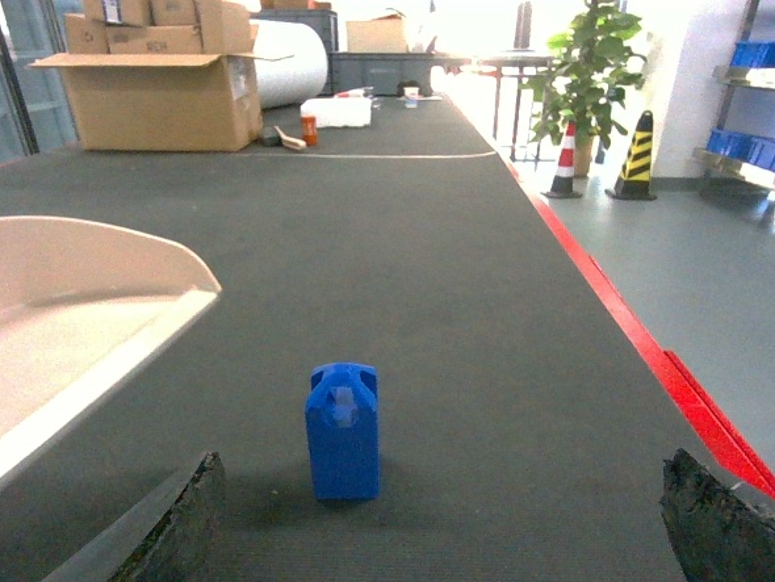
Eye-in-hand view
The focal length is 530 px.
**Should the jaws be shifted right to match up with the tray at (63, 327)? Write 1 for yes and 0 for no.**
0

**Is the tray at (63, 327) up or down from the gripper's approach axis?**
down

